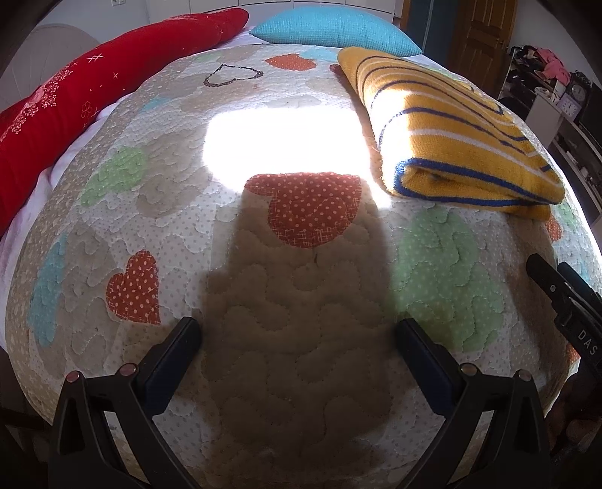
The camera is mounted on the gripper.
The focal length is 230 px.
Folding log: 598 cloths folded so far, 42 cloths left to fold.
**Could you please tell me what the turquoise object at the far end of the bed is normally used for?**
Resting one's head

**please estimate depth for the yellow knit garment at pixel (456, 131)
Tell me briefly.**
I'd estimate 4.1 inches.

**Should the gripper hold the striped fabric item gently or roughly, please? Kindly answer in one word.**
Gently

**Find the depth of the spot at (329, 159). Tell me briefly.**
Looks like 6.5 inches.

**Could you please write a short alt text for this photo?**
A gripper reaches over a bed with a heart-patterned quilt, pillows and a folded striped cloth.

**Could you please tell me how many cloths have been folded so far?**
So far, 598 cloths have been folded.

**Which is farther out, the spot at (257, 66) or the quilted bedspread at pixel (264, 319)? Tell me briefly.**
The spot at (257, 66) is the farther one.

